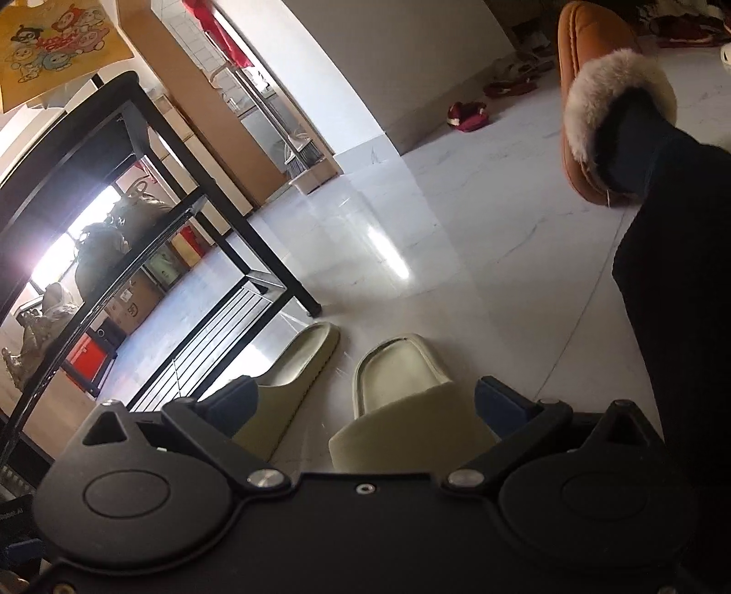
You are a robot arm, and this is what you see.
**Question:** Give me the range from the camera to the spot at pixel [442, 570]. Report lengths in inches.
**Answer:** 1.4 in

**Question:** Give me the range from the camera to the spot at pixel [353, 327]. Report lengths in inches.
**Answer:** 16.2 in

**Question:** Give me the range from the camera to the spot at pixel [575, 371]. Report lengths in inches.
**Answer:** 7.9 in

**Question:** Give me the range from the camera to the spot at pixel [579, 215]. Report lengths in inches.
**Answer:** 12.2 in

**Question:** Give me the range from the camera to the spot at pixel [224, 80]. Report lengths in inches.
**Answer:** 87.1 in

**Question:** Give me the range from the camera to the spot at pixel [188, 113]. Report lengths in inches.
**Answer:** 83.7 in

